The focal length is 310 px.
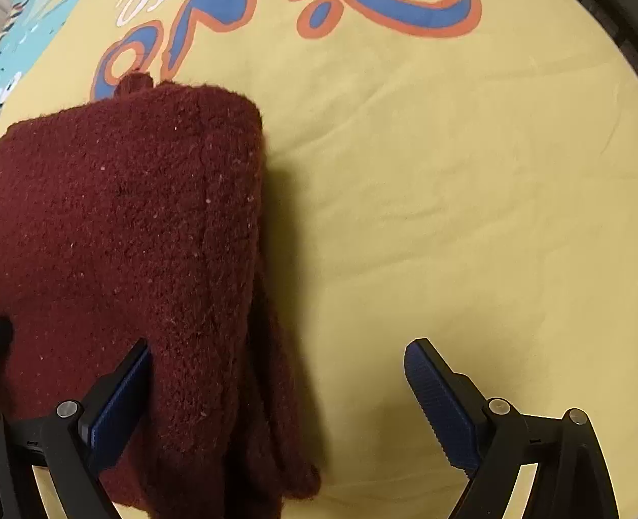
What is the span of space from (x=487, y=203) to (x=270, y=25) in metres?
0.19

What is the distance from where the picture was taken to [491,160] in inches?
5.80

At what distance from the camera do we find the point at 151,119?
10.2cm

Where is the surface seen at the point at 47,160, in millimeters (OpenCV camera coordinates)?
(-130, -48, 103)

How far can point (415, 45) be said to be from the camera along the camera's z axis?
162mm

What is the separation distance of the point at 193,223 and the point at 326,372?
9.4 centimetres

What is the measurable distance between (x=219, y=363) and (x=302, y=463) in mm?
75

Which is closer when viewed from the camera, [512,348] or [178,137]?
[178,137]

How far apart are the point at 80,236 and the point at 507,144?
21.8 centimetres

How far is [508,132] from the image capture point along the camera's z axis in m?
0.15

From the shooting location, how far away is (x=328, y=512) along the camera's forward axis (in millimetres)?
134

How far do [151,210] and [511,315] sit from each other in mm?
169

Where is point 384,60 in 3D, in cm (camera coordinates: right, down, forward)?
(4.3, -12.1, 16.2)

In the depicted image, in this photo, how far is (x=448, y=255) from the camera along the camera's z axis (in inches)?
5.72

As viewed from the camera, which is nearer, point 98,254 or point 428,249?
point 98,254

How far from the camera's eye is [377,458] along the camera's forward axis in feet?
0.45

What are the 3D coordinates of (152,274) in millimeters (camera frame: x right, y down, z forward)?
(-57, 5, 97)

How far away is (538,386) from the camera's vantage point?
129mm

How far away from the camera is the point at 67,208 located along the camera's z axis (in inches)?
4.01

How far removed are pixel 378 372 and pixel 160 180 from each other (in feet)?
0.42
